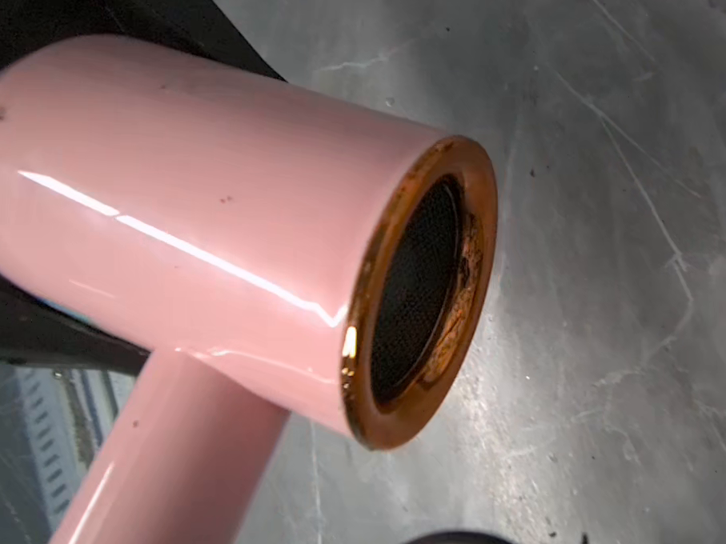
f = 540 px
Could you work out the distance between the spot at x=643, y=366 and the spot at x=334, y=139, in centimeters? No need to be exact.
19 centimeters
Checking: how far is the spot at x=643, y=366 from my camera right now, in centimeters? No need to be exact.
23 centimeters
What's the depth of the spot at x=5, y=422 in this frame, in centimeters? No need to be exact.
52 centimeters
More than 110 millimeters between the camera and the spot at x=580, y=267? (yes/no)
Yes
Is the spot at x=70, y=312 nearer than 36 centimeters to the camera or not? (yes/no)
Yes
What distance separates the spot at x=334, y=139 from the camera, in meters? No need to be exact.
0.12 meters
